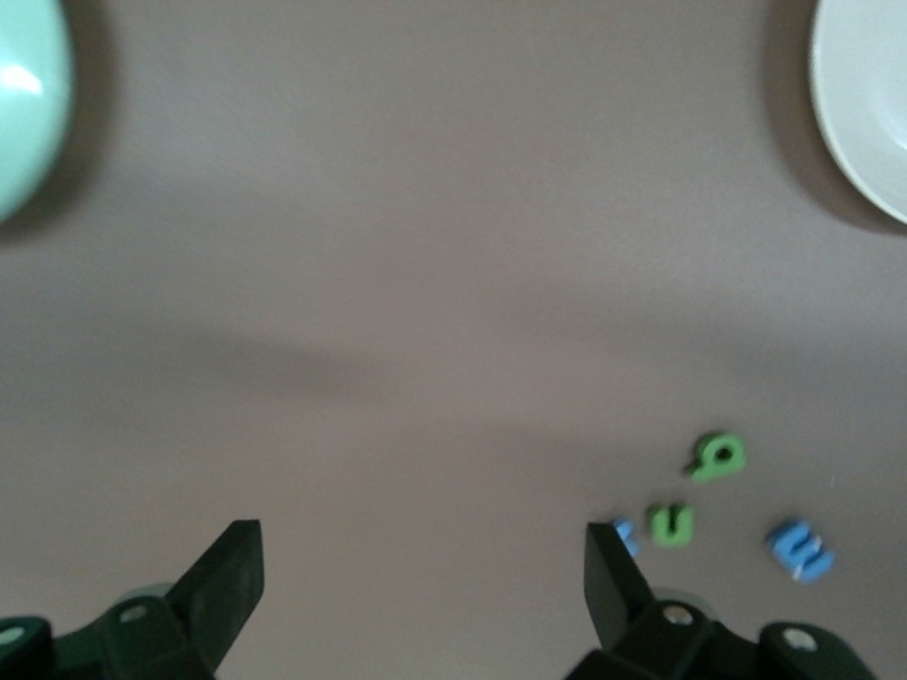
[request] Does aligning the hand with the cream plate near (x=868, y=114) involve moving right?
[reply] Yes
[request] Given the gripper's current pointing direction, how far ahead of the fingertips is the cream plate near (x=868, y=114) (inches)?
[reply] About 5.0 inches
